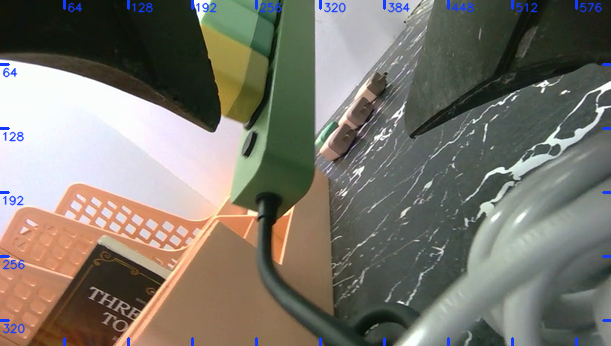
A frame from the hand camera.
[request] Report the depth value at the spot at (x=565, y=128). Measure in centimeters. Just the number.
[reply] 13.2
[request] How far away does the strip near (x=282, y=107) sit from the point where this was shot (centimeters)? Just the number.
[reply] 16.3
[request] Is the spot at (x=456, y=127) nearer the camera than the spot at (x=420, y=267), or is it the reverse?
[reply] spot at (x=420, y=267)
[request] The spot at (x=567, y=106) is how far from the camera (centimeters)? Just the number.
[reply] 13.9
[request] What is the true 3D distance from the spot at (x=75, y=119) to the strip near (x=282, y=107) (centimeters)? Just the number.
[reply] 91.4
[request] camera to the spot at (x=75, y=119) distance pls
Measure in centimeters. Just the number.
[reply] 82.7
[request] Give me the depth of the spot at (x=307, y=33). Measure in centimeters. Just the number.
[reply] 22.4
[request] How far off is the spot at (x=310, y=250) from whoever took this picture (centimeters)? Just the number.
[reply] 22.8
